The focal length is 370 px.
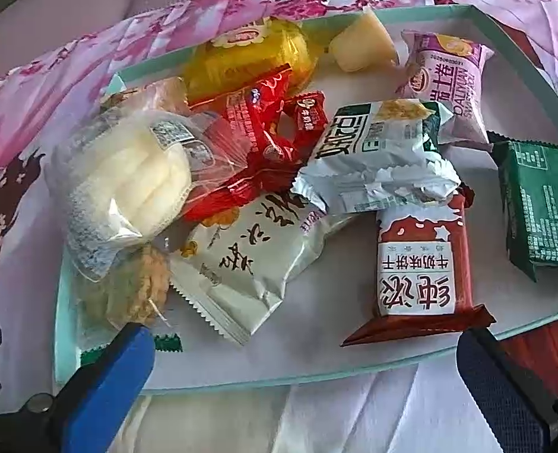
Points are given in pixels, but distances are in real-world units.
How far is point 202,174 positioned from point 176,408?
10.9 centimetres

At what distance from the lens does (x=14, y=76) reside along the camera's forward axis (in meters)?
0.375

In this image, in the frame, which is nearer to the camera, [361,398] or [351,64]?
[361,398]

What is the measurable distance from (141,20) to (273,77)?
11.29 inches

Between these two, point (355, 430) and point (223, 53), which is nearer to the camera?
point (355, 430)

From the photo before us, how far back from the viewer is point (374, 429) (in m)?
0.134

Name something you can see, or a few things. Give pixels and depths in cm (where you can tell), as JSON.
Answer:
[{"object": "dark green foil bar", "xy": [544, 209], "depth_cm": 13.4}, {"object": "clear-wrapped pale bun", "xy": [129, 181]}, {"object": "brown-and-white biscuit pack", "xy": [421, 270], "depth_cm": 13.7}]

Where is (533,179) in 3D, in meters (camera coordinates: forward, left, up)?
(0.142, -0.120, 0.022)

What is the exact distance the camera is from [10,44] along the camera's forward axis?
487mm

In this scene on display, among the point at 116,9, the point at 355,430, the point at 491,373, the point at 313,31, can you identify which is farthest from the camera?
the point at 116,9

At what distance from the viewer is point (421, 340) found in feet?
0.478

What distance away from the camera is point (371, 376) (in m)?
0.145

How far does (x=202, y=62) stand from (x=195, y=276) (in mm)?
131

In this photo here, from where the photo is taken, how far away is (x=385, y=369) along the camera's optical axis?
0.448ft

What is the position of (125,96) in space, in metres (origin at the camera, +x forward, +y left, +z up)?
(0.201, 0.096, 0.079)

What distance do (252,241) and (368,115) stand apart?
3.10 inches

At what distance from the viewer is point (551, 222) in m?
0.130

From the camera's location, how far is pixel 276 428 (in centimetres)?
14.2
